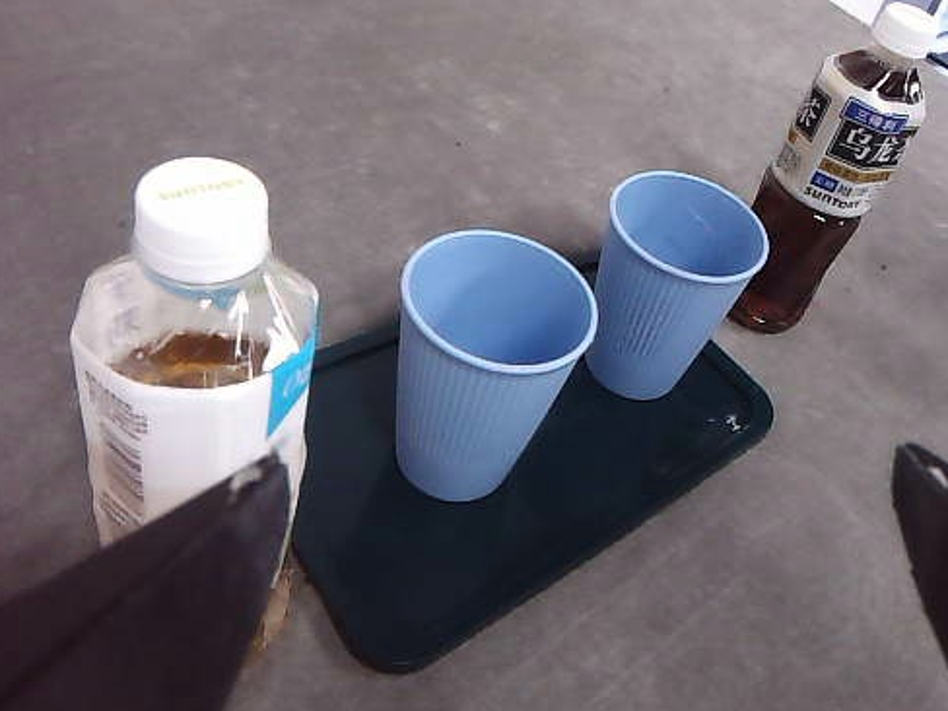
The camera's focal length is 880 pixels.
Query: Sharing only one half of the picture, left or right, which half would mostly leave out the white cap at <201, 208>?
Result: right
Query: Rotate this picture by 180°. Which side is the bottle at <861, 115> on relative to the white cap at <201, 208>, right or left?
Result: left
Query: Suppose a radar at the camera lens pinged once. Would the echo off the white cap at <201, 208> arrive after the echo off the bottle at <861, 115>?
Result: no
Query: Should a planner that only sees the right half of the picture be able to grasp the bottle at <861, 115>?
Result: yes
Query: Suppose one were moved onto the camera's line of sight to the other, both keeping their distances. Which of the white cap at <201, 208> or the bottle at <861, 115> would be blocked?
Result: the bottle
